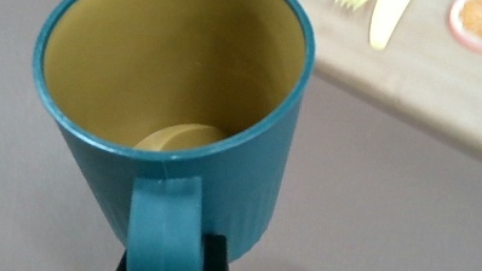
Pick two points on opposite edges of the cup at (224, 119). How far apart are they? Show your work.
Actual size ~ 6.9 cm
Endpoints: (89, 183), (308, 80)
Apparent size = sqrt((308 - 89)**2 + (183 - 80)**2) = 242 px
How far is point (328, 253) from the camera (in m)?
0.292
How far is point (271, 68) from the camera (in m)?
0.170
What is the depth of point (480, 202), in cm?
29.7
